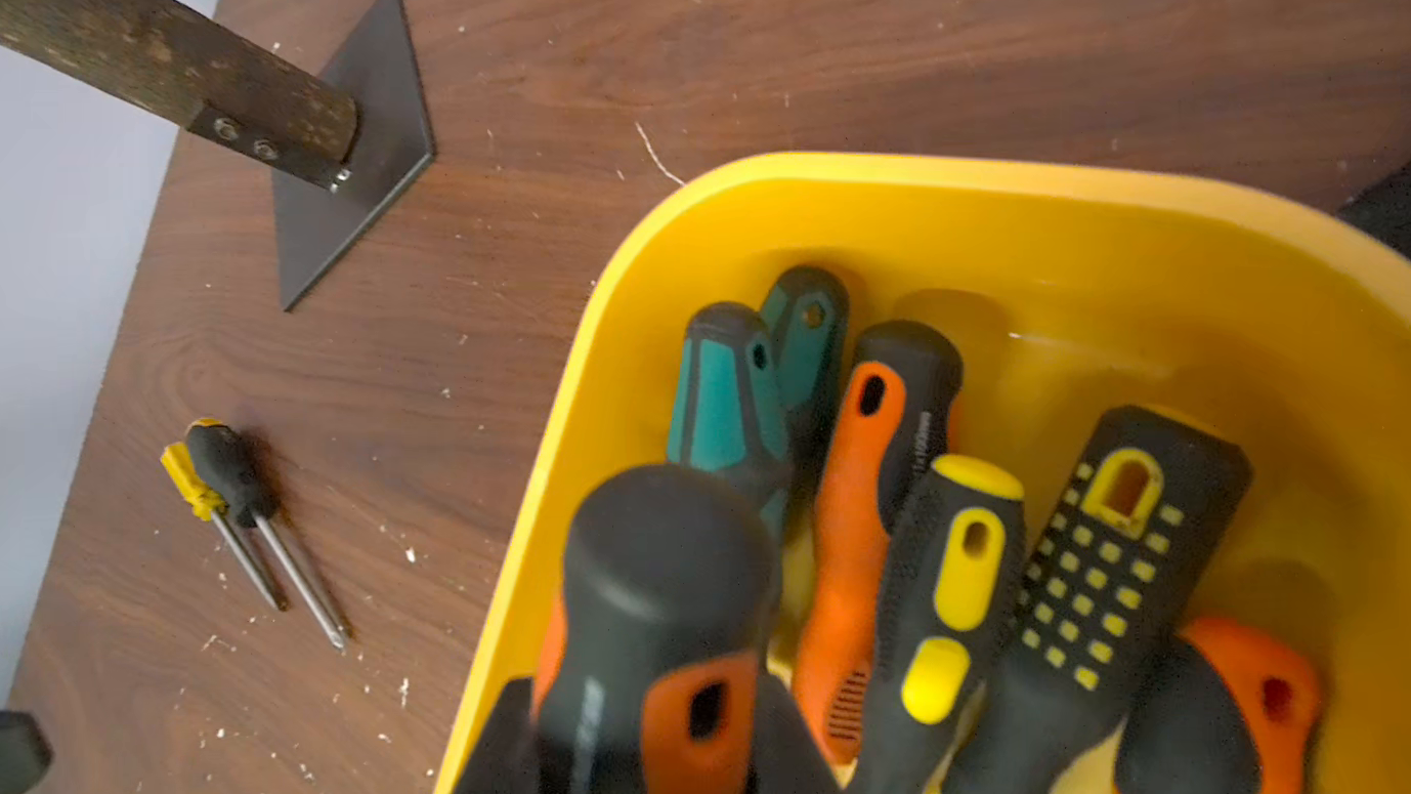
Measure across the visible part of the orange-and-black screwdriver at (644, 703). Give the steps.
Real size ≈ 2.3 cm
Opposite edges: (534, 686), (755, 720)
Size in pixels = sqrt((755 - 534)^2 + (720 - 686)^2) = 224 px
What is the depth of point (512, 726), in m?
0.079
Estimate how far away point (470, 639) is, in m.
0.272
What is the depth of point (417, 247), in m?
0.360
